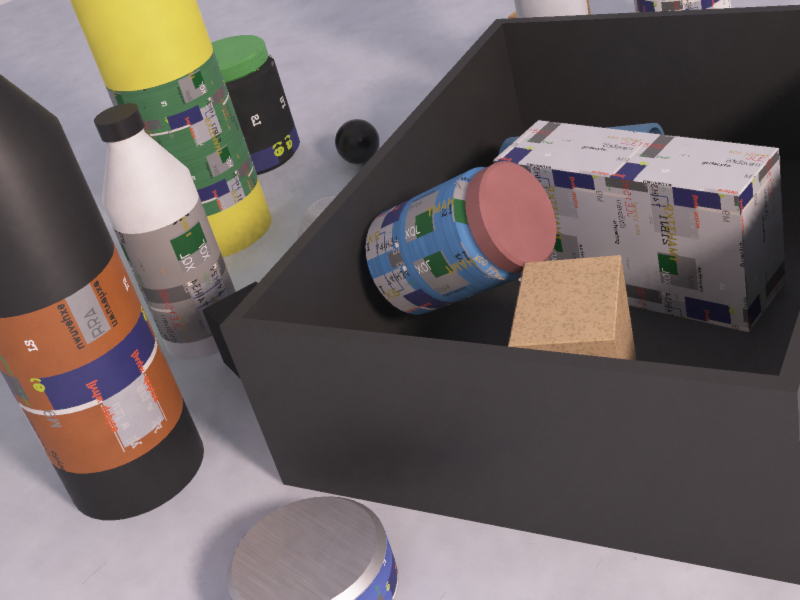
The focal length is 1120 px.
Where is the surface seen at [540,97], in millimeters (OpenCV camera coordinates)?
(112, -162, 891)

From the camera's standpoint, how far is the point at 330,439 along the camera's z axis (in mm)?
621

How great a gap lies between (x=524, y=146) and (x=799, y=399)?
315mm

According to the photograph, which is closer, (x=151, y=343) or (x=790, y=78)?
(x=151, y=343)

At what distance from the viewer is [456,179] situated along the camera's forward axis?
0.657m

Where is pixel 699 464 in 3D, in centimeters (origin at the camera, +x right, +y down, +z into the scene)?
(13.6, 7.5, 50.8)

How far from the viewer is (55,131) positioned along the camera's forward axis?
0.581 meters

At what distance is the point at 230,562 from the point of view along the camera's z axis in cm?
57.9

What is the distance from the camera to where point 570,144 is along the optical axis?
2.360 feet

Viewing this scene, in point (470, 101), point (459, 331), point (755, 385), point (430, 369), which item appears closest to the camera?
point (755, 385)

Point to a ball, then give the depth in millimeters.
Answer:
(357, 141), 970 millimeters

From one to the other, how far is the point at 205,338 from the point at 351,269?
150mm

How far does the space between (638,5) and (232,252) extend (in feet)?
1.349

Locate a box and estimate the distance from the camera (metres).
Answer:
(666, 215), 0.665 metres

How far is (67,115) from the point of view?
127.4cm

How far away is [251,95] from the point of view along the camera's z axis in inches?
38.71

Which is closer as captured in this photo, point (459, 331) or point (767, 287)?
point (767, 287)

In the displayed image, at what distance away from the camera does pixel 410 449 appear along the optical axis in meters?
0.595

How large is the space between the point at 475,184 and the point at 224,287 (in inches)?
9.26
